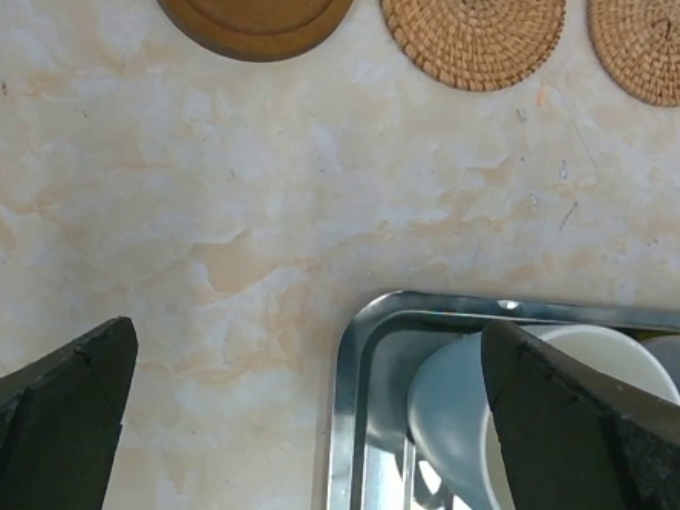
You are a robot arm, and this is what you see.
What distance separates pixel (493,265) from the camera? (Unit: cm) 32.1 centimetres
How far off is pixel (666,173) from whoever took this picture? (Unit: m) 0.352 metres
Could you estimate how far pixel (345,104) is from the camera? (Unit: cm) 31.0 centimetres
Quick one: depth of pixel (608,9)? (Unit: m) 0.348 metres
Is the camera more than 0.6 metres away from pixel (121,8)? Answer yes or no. no
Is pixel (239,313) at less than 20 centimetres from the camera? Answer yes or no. no
